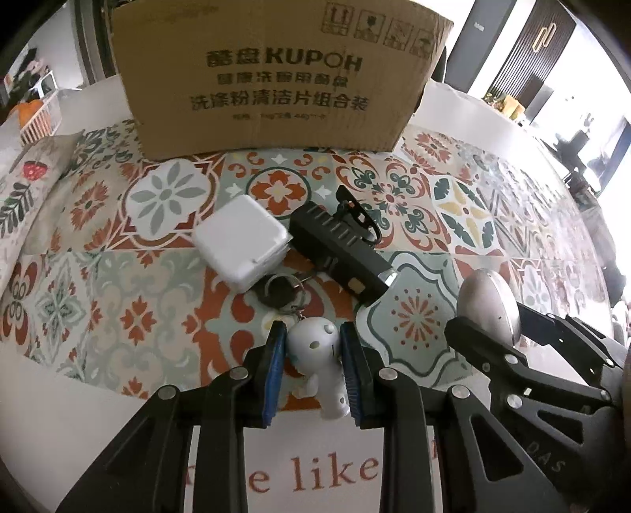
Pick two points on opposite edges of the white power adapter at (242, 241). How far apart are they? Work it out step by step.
Actual span ≈ 4.4 cm
Edges: (211, 267), (273, 216)
Apparent span = √((273 - 211)² + (267 - 216)²) = 80 px
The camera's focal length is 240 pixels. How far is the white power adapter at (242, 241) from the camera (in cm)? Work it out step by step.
Depth = focal length × actual span / apparent span = 240 × 4.4 / 80 = 13.2 cm
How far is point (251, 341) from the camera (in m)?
0.131
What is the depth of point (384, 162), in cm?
21.1
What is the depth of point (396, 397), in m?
0.063
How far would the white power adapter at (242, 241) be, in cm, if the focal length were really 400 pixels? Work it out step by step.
Depth = focal length × actual span / apparent span = 400 × 4.4 / 80 = 22.0 cm
